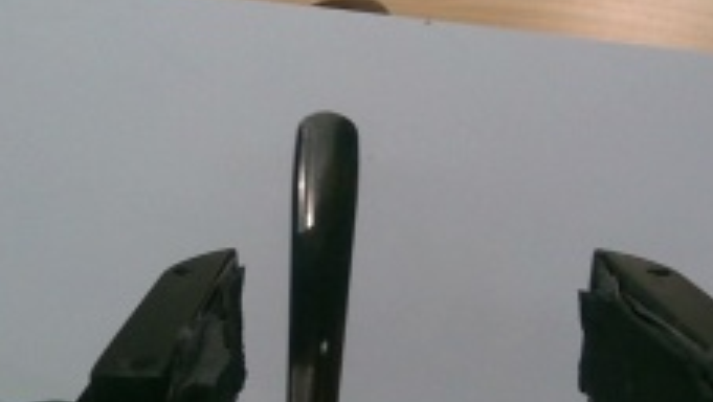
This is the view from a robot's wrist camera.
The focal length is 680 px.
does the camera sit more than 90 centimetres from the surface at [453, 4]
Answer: No.
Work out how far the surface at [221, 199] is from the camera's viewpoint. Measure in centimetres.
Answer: 26.8 centimetres.
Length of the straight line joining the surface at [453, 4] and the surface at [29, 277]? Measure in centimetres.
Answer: 24.3 centimetres.
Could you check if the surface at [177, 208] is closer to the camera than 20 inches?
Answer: Yes.
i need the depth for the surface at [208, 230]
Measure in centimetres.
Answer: 25.9 centimetres.
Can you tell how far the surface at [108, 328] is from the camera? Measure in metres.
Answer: 0.236 metres.
